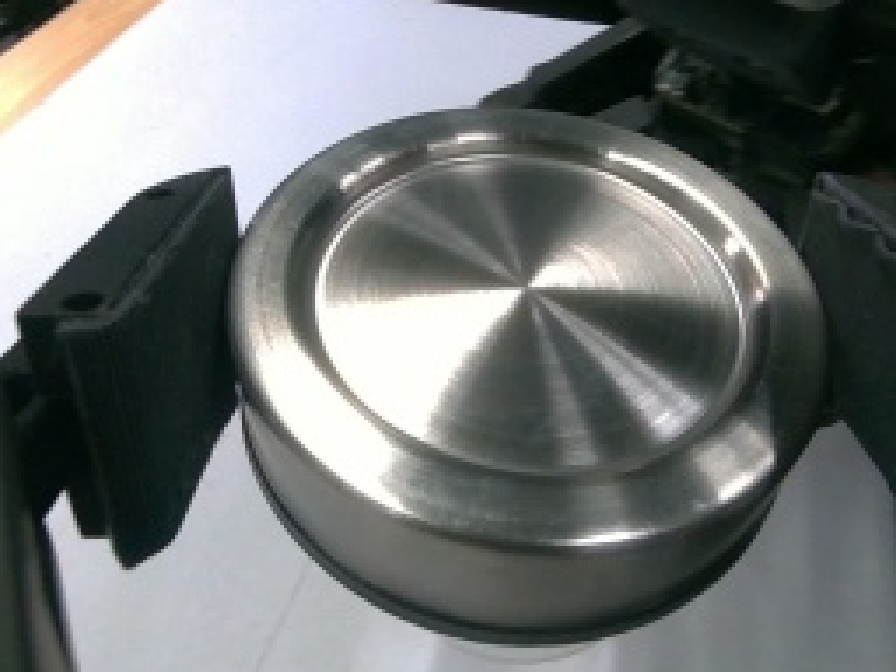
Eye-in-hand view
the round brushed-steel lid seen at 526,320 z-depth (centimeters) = 9.0
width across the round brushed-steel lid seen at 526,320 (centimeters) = 6.5
